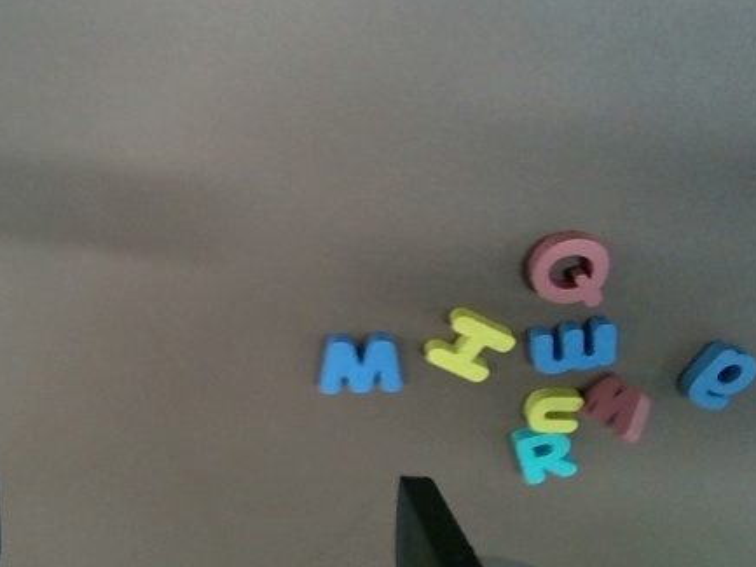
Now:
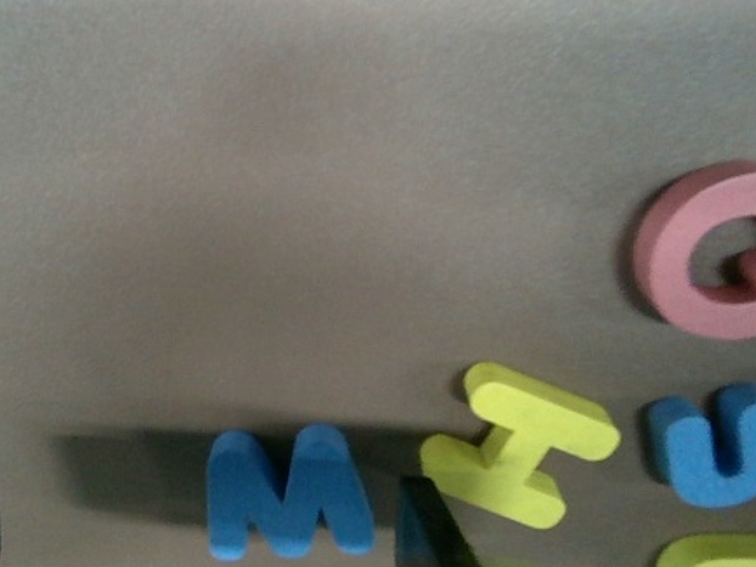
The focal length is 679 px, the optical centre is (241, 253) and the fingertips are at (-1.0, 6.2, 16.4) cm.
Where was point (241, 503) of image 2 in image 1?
[340, 368]
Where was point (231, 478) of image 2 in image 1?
[337, 357]
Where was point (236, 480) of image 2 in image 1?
[339, 358]
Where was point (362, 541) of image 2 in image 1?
[396, 386]
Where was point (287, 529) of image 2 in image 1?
[361, 380]
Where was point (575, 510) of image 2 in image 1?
[493, 374]
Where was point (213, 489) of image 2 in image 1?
[329, 361]
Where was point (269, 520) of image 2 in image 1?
[353, 376]
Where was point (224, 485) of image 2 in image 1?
[333, 360]
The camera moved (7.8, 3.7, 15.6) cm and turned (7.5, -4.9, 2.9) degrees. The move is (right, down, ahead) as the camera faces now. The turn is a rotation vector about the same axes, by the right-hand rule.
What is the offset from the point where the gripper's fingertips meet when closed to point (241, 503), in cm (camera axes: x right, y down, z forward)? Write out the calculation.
In image 1: (340, 368)
Lens distortion: small
Without the rotation = (340, 368) rotated by (-7.5, 4.9, -2.9) degrees = (413, 458)
Parallax in x = 413 - 241 = 172 px
Pixels from centre = 413 - 241 = 172 px
Depth = (focal length · move right - pixels from centre · move ahead) / parallax = (679 · 7.8 - 172 · 15.6) / 172 = (5296.2 - 2683.2) / 172 = 2613 / 172 = 15.2 cm
Right of the camera = (x - centre x) · depth / focal length = (241 - 241) · 15.2 / 679 = 0.0 cm
Down from the camera = (y - centre y) · depth / focal length = (503 - 253) · 15.2 / 679 = 5.6 cm
From the fingertips = (right, down, depth) - fingertips = (0.0, 5.6, 15.2) - (-1.0, 6.2, 16.4) = (1.0, -0.6, -1.2) cm
Between the fingers? yes
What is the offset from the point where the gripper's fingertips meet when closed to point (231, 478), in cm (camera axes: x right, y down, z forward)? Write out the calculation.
In image 1: (337, 357)
Lens distortion: small
Without the rotation = (337, 357) rotated by (-7.5, 4.9, -2.9) degrees = (409, 446)
Parallax in x = 409 - 231 = 178 px
Pixels from centre = 409 - 241 = 168 px
Depth = (focal length · move right - pixels from centre · move ahead) / parallax = (679 · 7.8 - 168 · 15.6) / 178 = (5296.2 - 2620.8) / 178 = 2675.4 / 178 = 15.0 cm
Right of the camera = (x - centre x) · depth / focal length = (231 - 241) · 15.0 / 679 = -0.2 cm
Down from the camera = (y - centre y) · depth / focal length = (478 - 253) · 15.0 / 679 = 5.0 cm
From the fingertips = (right, down, depth) - fingertips = (-0.2, 5.0, 15.0) - (-1.0, 6.2, 16.4) = (0.8, -1.2, -1.4) cm
Between the fingers? maybe
